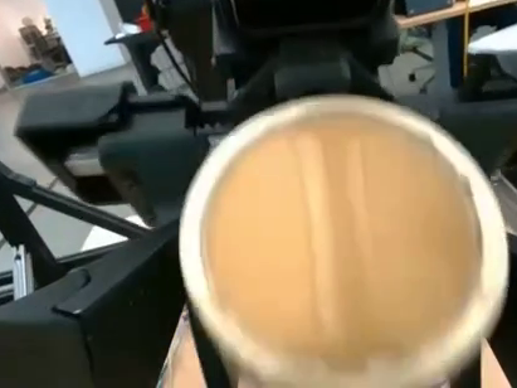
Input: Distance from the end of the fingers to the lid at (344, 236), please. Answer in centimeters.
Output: Distance is 2.6 centimeters.
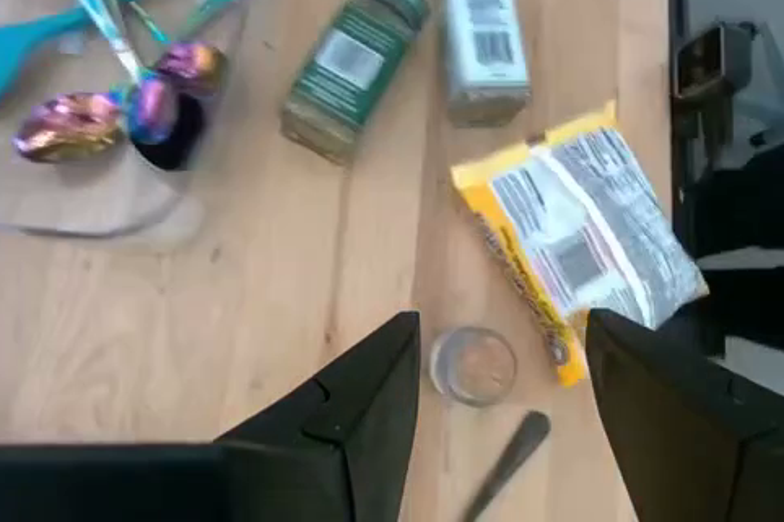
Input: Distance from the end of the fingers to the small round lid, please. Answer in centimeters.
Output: Distance is 15.4 centimeters.
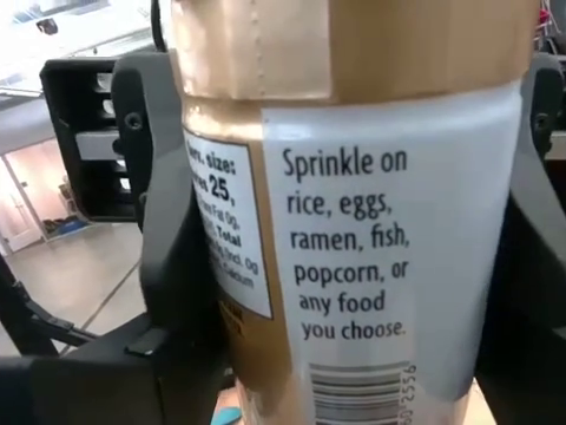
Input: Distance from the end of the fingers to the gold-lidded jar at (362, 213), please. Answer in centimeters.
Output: Distance is 5.9 centimeters.
